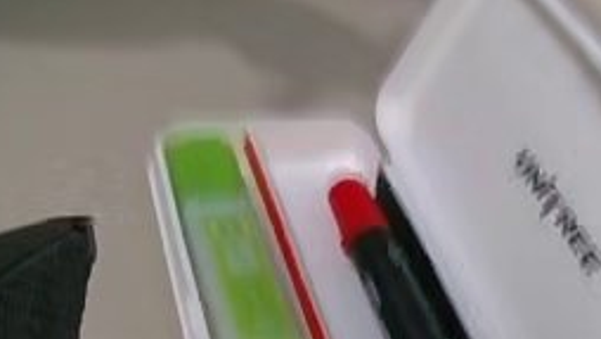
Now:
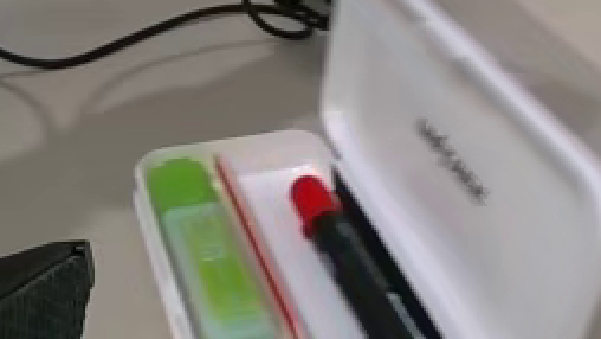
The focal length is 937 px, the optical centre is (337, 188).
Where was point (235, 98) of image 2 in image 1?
[263, 59]
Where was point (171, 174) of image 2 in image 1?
[197, 157]
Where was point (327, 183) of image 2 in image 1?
[371, 187]
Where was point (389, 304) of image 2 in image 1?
out of view
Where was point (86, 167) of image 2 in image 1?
[92, 126]
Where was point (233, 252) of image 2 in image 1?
[262, 264]
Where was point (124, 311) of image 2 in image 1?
[132, 323]
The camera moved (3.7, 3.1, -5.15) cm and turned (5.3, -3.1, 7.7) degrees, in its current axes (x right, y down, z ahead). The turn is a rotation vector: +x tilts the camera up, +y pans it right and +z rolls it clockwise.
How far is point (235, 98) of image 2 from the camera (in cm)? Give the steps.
In image 1: (263, 59)
Lens distortion: small
Corrected for the turn = (263, 59) rotated by (-5.3, 3.1, -7.7) degrees = (303, 154)
Parallax in x = 303 - 235 = 68 px
Pixels from centre = 303 - 337 = -34 px
Depth = (focal length * move right - pixels from centre * move ahead) / parallax = (937 * 3.7 - (-34) * (-5.15)) / 68 = (3466.9 - 175.1) / 68 = 3291.8 / 68 = 48.4 cm
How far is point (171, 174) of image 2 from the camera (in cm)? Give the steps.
In image 1: (197, 157)
Lens distortion: small
Corrected for the turn = (197, 157) rotated by (-5.3, 3.1, -7.7) degrees = (251, 259)
Parallax in y = 259 - 174 = 85 px
Pixels from centre = 259 - 188 = 71 px
Depth = (focal length * move down - pixels from centre * move ahead) / parallax = (937 * 3.1 - 71 * (-5.15)) / 85 = (2904.7 - (-365.65)) / 85 = 3270.35 / 85 = 38.5 cm
